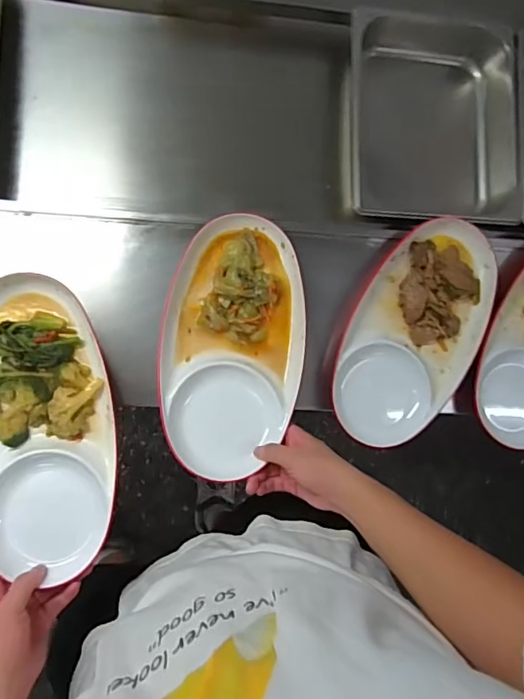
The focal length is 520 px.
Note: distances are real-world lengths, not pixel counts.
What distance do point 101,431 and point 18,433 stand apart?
0.295 ft

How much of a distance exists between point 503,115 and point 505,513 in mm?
1149

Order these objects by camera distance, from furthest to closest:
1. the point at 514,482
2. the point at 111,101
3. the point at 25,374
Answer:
1. the point at 514,482
2. the point at 111,101
3. the point at 25,374

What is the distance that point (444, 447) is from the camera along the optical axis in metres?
1.521

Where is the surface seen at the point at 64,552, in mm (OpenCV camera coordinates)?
(-243, 248, 638)

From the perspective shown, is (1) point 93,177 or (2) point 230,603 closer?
(2) point 230,603

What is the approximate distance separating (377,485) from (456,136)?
0.614 meters

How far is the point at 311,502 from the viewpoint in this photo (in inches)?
23.73

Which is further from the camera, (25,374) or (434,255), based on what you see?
(434,255)

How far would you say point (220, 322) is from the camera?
66.6 cm

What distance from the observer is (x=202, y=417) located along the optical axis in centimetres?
63.5

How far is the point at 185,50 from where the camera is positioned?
81.4cm

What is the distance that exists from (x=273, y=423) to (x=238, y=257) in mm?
225

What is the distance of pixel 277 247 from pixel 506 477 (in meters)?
1.184

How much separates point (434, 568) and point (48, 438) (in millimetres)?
426

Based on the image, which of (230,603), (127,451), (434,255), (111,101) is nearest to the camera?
(230,603)

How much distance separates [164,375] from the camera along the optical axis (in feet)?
2.073

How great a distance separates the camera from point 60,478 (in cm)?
65.2

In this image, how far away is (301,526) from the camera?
0.635 m

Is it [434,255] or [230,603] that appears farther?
[434,255]

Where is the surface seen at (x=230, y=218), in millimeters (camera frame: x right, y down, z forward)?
(-42, -175, 695)

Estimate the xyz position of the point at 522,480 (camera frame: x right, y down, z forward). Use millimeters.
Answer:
(765, 384, 1527)

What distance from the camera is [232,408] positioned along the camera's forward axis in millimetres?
643
